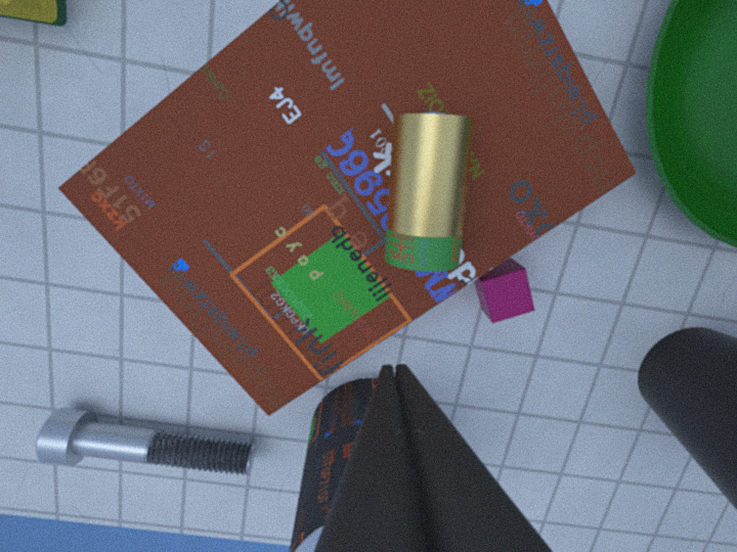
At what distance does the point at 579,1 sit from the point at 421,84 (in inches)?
3.85

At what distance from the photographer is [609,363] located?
26.6cm

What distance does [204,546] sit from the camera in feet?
3.561

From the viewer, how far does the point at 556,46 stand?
18.2cm

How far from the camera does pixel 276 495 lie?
290 mm

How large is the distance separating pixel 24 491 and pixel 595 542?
395mm

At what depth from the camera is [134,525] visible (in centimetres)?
29.4

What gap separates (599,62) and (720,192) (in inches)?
3.73

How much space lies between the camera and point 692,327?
260mm

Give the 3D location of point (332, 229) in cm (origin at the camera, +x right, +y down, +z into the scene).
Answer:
(-1.7, -2.2, 20.3)

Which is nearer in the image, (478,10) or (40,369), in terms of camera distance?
(478,10)

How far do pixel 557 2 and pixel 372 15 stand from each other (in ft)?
0.325

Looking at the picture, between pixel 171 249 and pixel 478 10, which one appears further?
pixel 171 249

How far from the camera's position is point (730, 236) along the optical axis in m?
0.214

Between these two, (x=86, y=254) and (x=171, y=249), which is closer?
(x=171, y=249)

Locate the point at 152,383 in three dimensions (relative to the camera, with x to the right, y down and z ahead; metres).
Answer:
(-0.133, 0.066, 0.263)

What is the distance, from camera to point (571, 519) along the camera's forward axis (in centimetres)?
30.1
